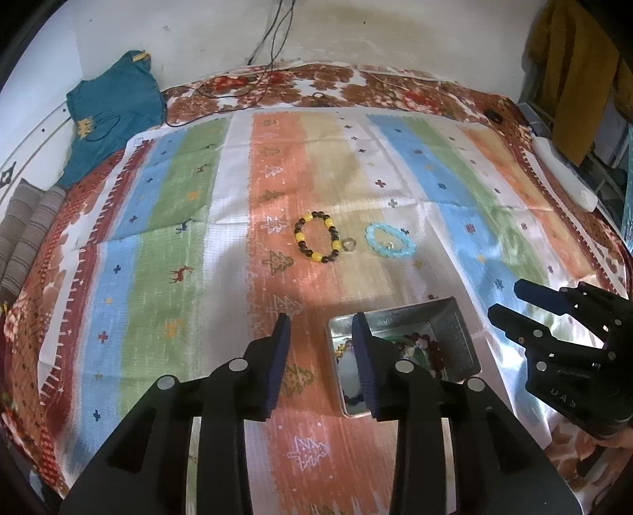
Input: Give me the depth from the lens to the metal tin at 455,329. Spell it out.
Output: twenty-three centimetres
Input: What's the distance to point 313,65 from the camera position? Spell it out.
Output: seventy centimetres
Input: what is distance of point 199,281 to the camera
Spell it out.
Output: twenty-nine centimetres
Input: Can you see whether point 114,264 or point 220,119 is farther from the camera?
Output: point 220,119
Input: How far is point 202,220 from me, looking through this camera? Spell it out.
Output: thirty-four centimetres
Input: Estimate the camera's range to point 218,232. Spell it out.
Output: thirty-three centimetres
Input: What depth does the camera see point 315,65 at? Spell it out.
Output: seventy centimetres
